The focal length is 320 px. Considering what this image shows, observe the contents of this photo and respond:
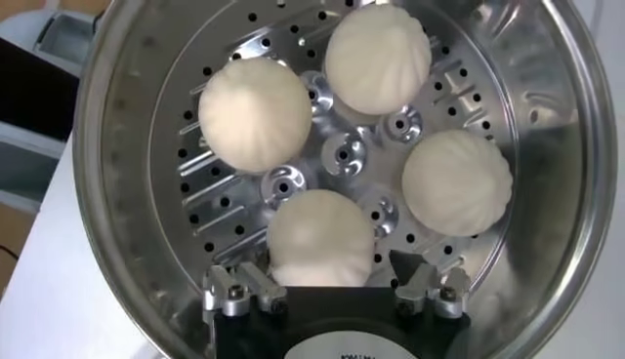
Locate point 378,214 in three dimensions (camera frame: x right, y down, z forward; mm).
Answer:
(48, 24, 248)

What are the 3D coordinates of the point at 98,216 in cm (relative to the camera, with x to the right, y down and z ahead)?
(-10.7, 1.6, 15.8)

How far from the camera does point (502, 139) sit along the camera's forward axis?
0.261 meters

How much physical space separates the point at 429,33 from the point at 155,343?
280 mm

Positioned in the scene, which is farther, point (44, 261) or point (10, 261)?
point (10, 261)

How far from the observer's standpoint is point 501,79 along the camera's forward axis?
0.838 ft

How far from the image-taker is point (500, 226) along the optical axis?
9.87 inches

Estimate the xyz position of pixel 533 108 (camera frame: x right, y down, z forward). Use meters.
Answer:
(0.160, -0.055, 0.237)

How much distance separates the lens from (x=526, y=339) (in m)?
0.177

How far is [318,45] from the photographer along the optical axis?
0.813 ft

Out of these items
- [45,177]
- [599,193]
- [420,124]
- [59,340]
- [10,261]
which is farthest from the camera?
[10,261]

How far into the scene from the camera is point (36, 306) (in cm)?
34.9

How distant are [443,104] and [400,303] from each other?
0.566 feet

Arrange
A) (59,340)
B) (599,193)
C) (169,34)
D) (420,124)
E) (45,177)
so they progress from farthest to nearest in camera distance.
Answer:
(45,177)
(59,340)
(420,124)
(169,34)
(599,193)

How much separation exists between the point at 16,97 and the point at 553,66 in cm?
94.7

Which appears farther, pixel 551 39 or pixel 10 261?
pixel 10 261

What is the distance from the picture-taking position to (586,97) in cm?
19.5

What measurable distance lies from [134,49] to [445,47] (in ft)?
0.739

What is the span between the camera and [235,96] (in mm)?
199

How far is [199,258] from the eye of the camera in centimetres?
22.7

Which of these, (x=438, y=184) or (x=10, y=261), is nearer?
(x=438, y=184)

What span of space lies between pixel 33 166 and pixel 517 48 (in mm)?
1083

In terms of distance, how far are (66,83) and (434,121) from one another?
89.9cm
